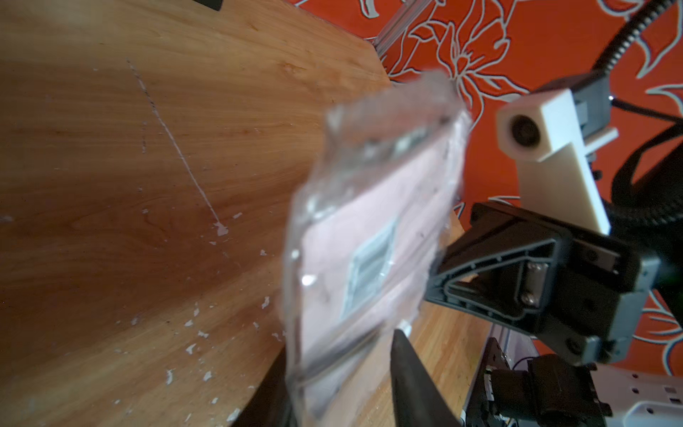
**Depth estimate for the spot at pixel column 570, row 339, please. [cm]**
14.7

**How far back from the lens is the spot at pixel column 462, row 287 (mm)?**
146

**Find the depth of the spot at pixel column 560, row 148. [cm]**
13.8

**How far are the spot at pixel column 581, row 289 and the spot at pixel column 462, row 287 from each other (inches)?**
2.7

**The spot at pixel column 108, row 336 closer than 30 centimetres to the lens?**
yes

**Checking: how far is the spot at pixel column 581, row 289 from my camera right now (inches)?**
5.6

